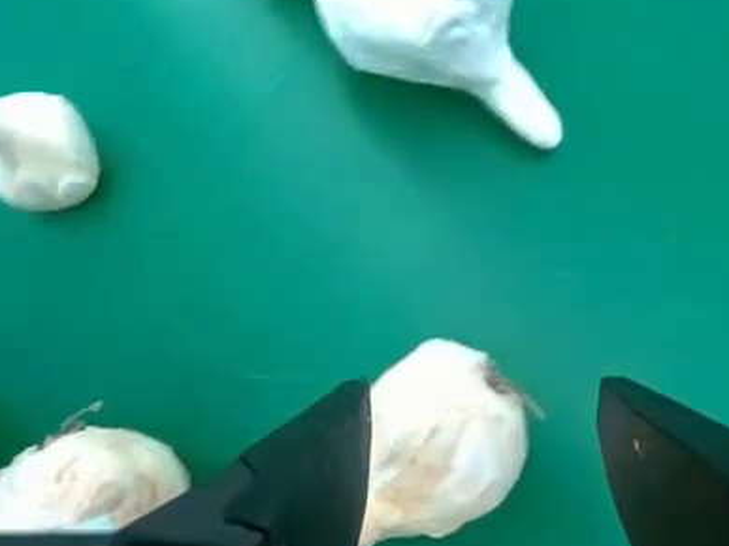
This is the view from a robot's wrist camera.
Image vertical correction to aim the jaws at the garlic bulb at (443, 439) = down
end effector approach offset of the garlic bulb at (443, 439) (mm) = 12
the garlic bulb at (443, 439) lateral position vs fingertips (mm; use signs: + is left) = +5
